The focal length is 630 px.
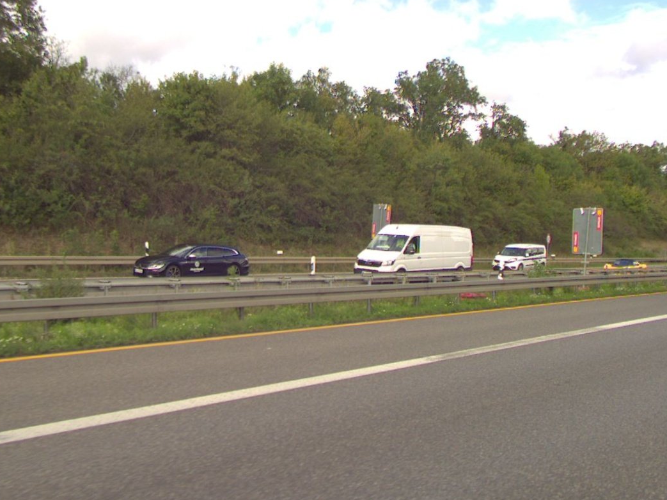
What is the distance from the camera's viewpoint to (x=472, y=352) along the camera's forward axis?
9775mm

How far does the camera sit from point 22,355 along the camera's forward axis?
8.26 metres

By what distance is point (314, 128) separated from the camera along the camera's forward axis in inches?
1703

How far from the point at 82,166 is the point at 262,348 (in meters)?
21.1

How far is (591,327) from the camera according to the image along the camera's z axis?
1338 centimetres

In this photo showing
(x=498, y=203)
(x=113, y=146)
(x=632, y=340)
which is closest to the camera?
(x=632, y=340)

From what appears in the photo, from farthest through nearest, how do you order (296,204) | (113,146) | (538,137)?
(538,137)
(296,204)
(113,146)

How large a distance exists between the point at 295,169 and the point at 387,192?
8558mm

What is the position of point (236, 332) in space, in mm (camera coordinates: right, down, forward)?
(-1771, 1433, 11404)

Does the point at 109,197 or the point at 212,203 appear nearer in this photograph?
the point at 109,197

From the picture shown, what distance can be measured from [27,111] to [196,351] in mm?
24577

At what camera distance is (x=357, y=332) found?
1172 cm

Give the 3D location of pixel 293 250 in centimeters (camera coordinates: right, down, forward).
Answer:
(-230, 1, 3521)

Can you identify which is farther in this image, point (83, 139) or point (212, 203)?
point (212, 203)

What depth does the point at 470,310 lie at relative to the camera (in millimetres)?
16982

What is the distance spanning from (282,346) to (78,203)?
20.8 meters

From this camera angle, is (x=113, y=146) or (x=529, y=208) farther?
(x=529, y=208)

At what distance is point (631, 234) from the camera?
7947 cm

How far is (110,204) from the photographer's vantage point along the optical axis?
27.9 meters

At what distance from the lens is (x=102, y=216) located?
1077 inches

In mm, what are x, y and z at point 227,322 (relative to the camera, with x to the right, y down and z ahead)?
(-1991, 1313, 11726)

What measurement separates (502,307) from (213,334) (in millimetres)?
9446

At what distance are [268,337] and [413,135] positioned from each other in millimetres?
50585
